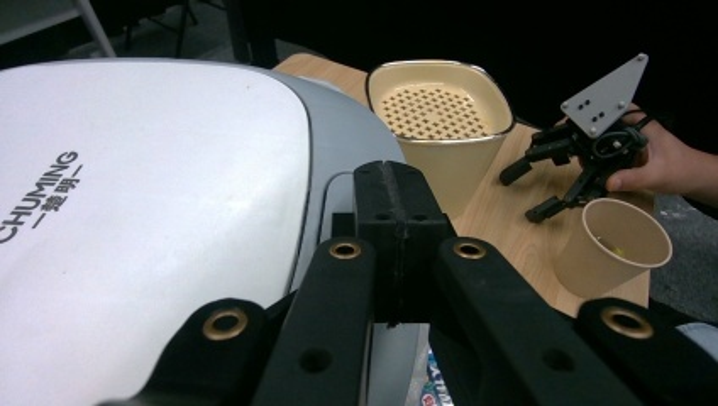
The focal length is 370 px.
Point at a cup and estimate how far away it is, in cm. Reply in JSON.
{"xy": [602, 261], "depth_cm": 33.0}
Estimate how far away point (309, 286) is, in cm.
6.6
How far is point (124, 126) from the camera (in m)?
0.14
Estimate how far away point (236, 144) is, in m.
0.13
